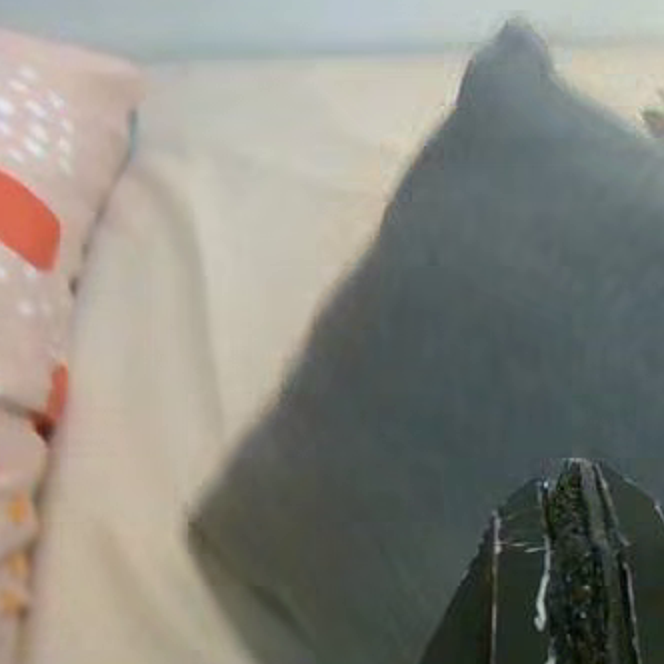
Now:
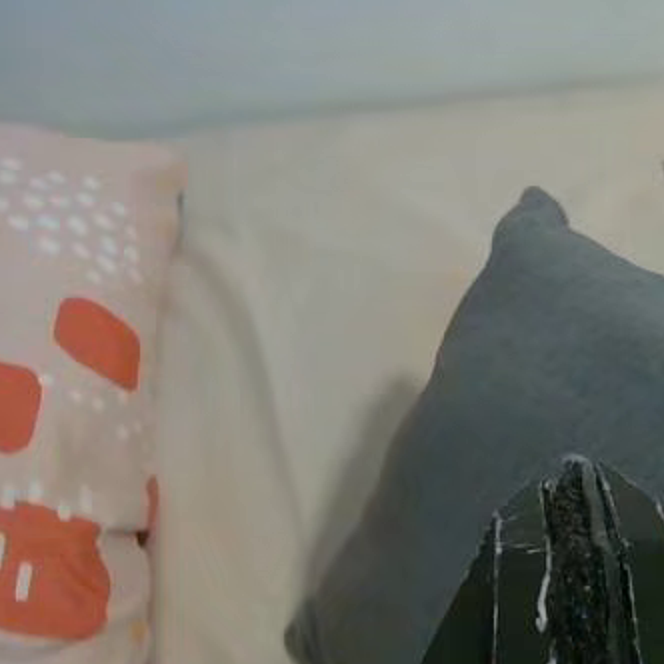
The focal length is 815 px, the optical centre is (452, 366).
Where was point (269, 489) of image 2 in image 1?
[191, 391]
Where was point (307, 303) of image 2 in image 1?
[255, 218]
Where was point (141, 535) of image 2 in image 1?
[40, 421]
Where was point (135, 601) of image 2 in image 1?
[17, 477]
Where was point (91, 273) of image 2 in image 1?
[12, 151]
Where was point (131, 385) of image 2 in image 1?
[44, 265]
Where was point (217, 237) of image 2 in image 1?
[168, 155]
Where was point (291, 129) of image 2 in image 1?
[259, 65]
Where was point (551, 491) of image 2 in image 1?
on the gripper
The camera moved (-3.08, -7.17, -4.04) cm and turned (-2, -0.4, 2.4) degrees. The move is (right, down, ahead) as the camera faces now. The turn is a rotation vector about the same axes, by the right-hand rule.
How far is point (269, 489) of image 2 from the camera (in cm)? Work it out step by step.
Same point in image 1: (191, 391)
Lens distortion: small
With the camera's turn undone = (191, 391) rotated by (2, 0.4, -2.4) degrees = (198, 373)
Parallax in y = 373 - 489 = -116 px
Pixels from centre = 373 - 366 = 7 px
Depth = (focal length * move down - pixels from centre * move ahead) / parallax = (815 * (-7.17) - 7 * (-4.04)) / (-116) = (-5843.55 - (-28.28)) / (-116) = -5815.27 / (-116) = 50.1 cm
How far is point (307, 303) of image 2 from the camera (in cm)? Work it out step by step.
Same point in image 1: (255, 218)
Lens distortion: small
With the camera's turn undone = (255, 218) rotated by (2, 0.4, -2.4) degrees = (253, 197)
Parallax in y = 197 - 303 = -106 px
Pixels from centre = 197 - 366 = -169 px
Depth = (focal length * move down - pixels from centre * move ahead) / parallax = (815 * (-7.17) - (-169) * (-4.04)) / (-106) = (-5843.55 - 682.76) / (-106) = -6526.31 / (-106) = 61.6 cm
